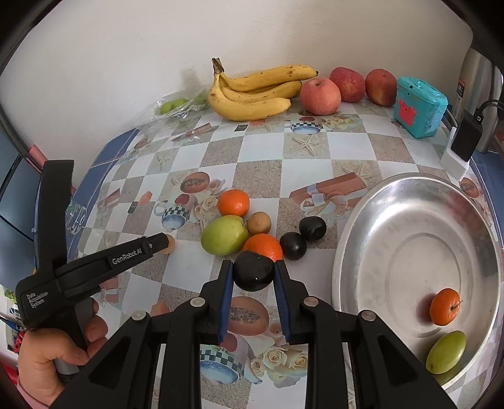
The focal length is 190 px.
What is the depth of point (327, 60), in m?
0.288
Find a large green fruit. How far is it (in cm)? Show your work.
Pixel: (224, 236)
Endpoints: (201, 244), (245, 227)
Apparent size = √((245 - 201)² + (244 - 227)²) = 47 px
True size ≈ 4.9 cm
Depth = focal length · true size / apparent size = 190 · 4.9 / 47 = 19.8 cm
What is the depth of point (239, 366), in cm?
14.3
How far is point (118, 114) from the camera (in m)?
0.485
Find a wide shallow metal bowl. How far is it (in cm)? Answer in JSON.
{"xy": [415, 238], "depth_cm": 15.2}
